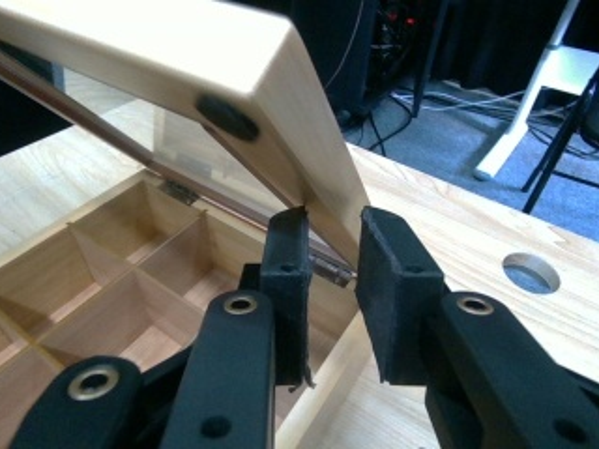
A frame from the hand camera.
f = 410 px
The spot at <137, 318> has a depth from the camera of 0.9 feet.
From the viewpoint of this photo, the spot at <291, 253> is 0.3 feet away.
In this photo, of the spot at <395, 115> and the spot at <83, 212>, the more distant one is the spot at <395, 115>.
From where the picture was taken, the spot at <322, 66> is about 4.9 feet away.
